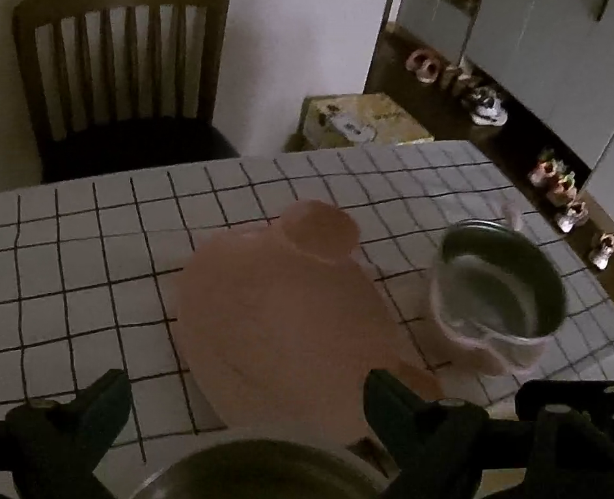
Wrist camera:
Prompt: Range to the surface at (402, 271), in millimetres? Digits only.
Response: 460

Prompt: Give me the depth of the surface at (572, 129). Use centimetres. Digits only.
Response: 200.5

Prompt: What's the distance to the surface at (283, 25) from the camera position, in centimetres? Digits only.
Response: 112.8

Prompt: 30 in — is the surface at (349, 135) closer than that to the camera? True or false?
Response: false

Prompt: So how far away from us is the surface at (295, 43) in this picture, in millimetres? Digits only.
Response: 1183

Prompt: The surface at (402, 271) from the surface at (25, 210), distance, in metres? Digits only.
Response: 0.369

